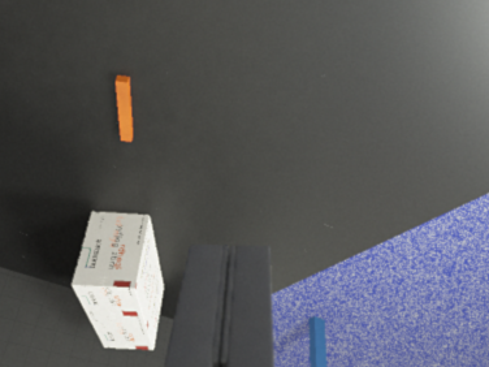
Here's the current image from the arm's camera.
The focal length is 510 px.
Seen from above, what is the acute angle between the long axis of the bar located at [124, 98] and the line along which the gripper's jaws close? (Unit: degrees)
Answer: 80
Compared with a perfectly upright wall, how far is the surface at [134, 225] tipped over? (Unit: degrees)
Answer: 0
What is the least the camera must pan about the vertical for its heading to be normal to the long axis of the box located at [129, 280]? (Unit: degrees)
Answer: 88
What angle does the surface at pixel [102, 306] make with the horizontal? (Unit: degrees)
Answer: 0
